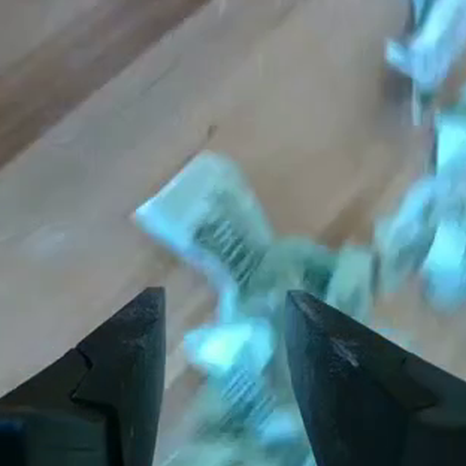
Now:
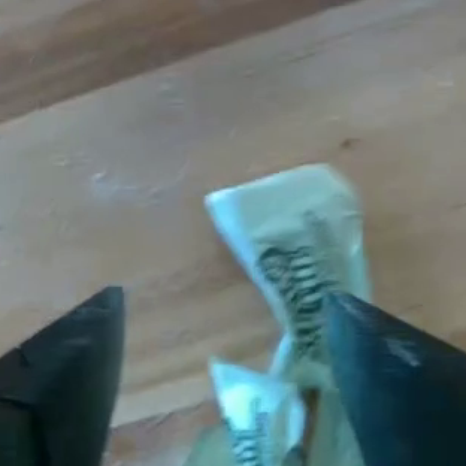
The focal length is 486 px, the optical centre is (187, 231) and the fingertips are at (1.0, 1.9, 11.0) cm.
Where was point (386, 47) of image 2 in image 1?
[213, 49]
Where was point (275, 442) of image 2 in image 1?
[250, 367]
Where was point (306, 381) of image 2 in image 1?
[256, 311]
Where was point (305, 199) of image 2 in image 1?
[207, 182]
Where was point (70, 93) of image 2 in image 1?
out of view
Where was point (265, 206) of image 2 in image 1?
[183, 200]
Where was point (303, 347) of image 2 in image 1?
[242, 289]
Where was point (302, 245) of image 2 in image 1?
[216, 218]
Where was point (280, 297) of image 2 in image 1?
[218, 261]
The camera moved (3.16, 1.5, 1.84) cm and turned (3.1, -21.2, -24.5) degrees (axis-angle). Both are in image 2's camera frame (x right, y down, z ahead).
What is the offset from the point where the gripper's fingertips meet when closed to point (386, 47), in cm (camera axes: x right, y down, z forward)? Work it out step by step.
Same point in image 1: (213, 49)
Lens distortion: small
Without the rotation = (213, 49) rotated by (-3.1, 21.2, 24.5) degrees = (477, 128)
Disparity in x = 477 - 386 = 91 px
Pixels from centre = 477 - 187 = 290 px
Depth = (focal length * move right - pixels from centre * move ahead) / disparity = (486 * 3.16 - 290 * 1.84) / 91 = (1535.76 - 533.6) / 91 = 1002.16 / 91 = 11.0 cm
Right of the camera = (x - centre x) * depth / focal length = (386 - 187) * 11.0 / 486 = 4.5 cm
Down from the camera = (y - centre y) * depth / focal length = (47 - 231) * 11.0 / 486 = -4.2 cm
From the fingertips = (right, down, depth) - fingertips = (4.5, -4.2, 11.0) - (1.0, 1.9, 11.0) = (3.5, -6.1, 0.0) cm
Between the fingers? no
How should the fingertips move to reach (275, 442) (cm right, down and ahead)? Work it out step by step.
Same point in image 1: (250, 367)
Lens distortion: small
Without the rotation = (250, 367) rotated by (-3.1, 21.2, 24.5) degrees = (368, 467)
Disparity in x = 368 - 275 = 93 px
Pixels from centre = 368 - 187 = 181 px
Depth = (focal length * move right - pixels from centre * move ahead) / disparity = (486 * 3.16 - 181 * 1.84) / 93 = (1535.76 - 333.04) / 93 = 1202.72 / 93 = 12.9 cm
Right of the camera = (x - centre x) * depth / focal length = (275 - 187) * 12.9 / 486 = 2.3 cm
Down from the camera = (y - centre y) * depth / focal length = (442 - 231) * 12.9 / 486 = 5.6 cm
From the fingertips = (right, down, depth) - fingertips = (2.3, 5.6, 12.9) - (1.0, 1.9, 11.0) = (1.3, 3.7, 1.9) cm
Between the fingers? no
